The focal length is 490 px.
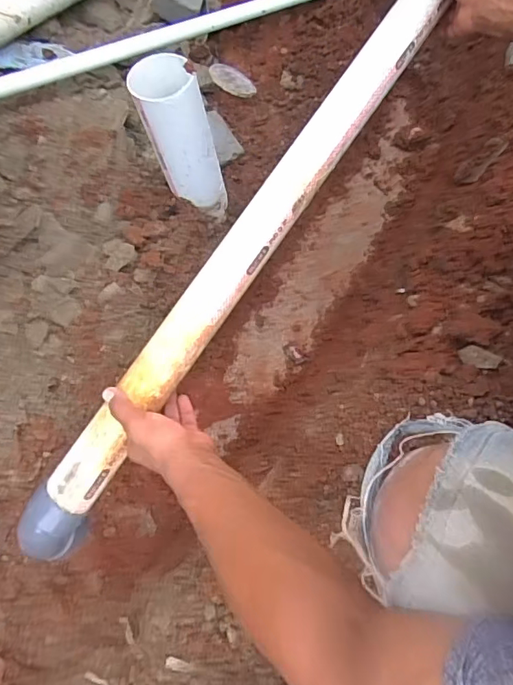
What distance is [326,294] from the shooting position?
39.41 inches

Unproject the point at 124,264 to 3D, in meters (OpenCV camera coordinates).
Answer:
(-0.210, -0.129, 0.771)

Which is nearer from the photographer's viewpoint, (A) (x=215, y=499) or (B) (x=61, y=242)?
(A) (x=215, y=499)

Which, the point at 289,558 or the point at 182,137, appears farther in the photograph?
the point at 182,137

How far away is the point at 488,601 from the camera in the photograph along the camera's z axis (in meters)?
0.247

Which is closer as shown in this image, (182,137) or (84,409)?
(182,137)

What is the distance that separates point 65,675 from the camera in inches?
28.52

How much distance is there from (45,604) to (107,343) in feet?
1.256

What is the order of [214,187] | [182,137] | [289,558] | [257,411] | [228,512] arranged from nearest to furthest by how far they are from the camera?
[289,558]
[228,512]
[182,137]
[214,187]
[257,411]

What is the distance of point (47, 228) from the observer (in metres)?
0.757

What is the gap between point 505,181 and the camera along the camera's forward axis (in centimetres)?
78.0

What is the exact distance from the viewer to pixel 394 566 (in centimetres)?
28.0

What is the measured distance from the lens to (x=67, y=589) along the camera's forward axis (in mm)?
831

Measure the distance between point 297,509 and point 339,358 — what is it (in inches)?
10.74

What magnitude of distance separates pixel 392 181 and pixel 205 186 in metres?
0.533

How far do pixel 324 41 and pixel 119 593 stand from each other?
107.5cm

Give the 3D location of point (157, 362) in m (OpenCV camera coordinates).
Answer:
(-0.114, 0.016, 0.588)

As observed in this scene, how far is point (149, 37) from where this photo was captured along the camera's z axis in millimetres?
858

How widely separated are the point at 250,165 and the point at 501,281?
494 millimetres

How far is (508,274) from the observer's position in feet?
2.278

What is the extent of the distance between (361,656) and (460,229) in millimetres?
632

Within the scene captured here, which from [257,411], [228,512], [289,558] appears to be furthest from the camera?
[257,411]

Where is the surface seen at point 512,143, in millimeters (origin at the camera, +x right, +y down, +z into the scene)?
(477, -371, 832)
